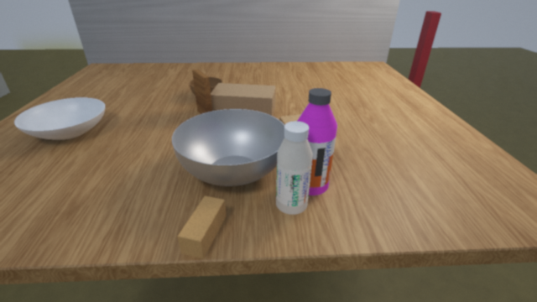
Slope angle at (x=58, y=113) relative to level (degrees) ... 42°
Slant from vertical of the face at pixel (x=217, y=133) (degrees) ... 35°
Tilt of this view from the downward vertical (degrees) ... 58°
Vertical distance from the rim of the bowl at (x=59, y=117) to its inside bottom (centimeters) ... 4.2 cm
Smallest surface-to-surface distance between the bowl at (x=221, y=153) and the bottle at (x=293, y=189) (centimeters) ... 1.2 cm
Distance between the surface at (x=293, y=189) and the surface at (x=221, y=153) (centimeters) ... 19.2 cm
